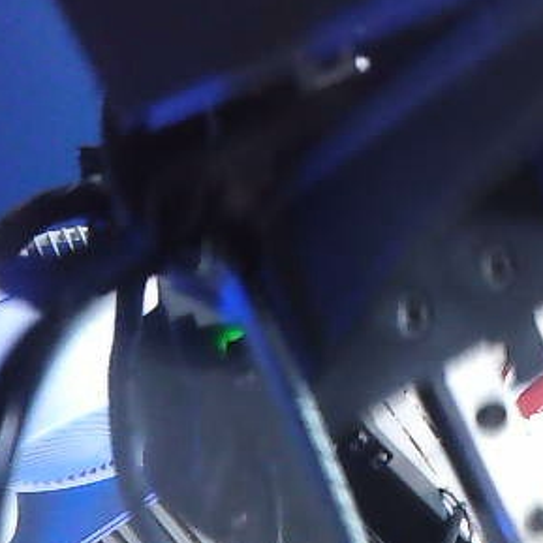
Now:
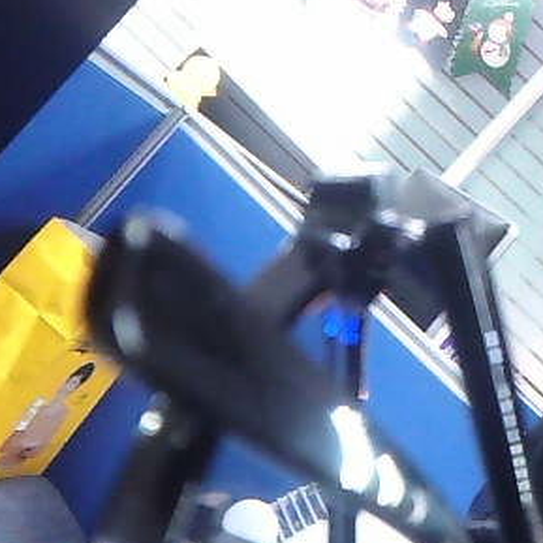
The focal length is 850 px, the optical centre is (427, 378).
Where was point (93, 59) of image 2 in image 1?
out of view
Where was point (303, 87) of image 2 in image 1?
out of view
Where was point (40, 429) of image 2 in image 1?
out of view
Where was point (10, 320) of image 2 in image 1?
out of view
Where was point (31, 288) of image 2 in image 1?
out of view
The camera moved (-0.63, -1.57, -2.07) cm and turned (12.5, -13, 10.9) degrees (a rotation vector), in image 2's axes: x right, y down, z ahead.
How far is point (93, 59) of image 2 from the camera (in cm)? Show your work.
Match in image 1: out of view, so can't triangulate
Depth by eye ≈ 70.2 cm
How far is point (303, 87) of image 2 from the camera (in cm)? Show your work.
Match in image 1: out of view, so can't triangulate
Depth by eye ≈ 202.2 cm
